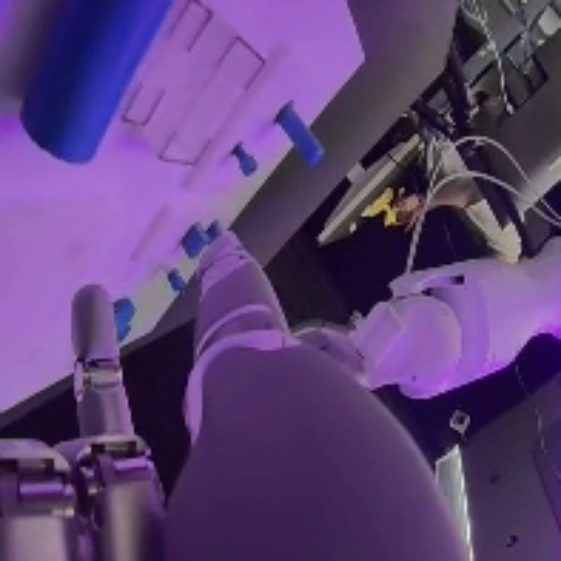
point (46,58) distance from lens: 0.11m
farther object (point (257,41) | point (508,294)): point (508,294)
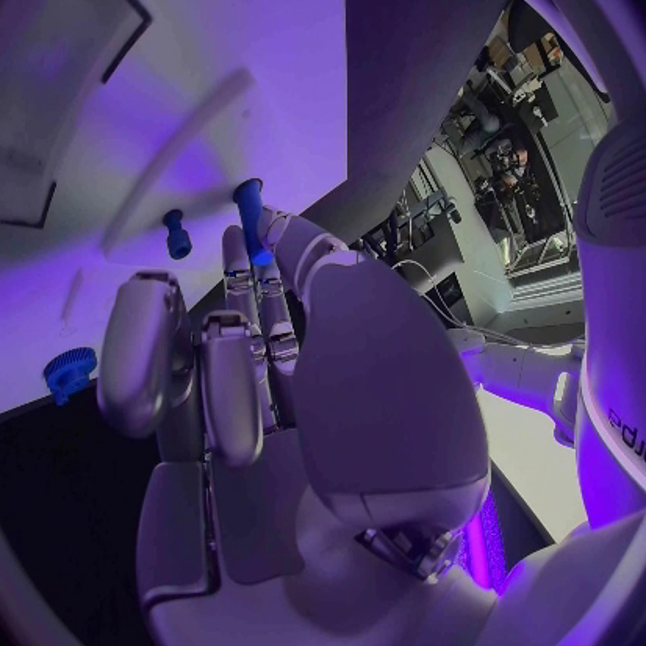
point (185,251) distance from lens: 0.10m
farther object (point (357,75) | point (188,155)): point (357,75)
